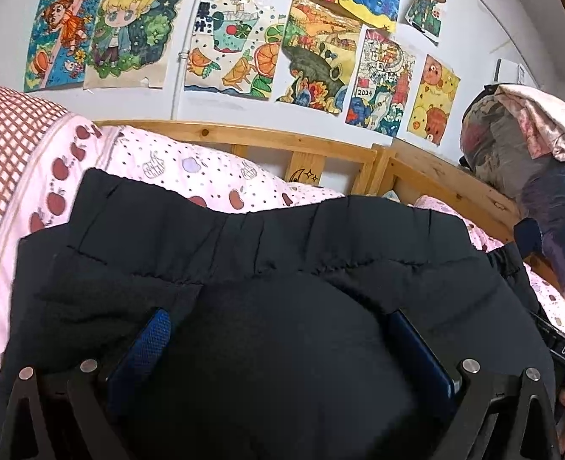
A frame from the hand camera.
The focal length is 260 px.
depth reading for point (240, 194) = 25.8 cm
point (230, 32) camera depth = 57.6 cm
proximity winner point (454, 65) vs point (445, 363) = point (445, 363)
sensor-to-point (236, 183) distance = 26.2 cm
point (231, 201) camera range = 24.7 cm
viewer distance to point (464, 80) = 87.0 cm
